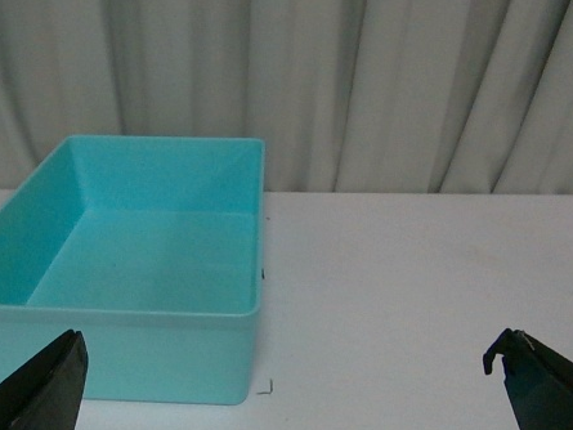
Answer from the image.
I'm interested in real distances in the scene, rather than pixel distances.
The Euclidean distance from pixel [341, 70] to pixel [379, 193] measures 7.6 in.
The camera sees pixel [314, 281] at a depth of 21.4 in.
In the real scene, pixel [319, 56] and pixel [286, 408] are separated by 15.0 in, point to point.
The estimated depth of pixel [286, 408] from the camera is 15.8 in.
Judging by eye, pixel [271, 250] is 23.3 in from the camera.
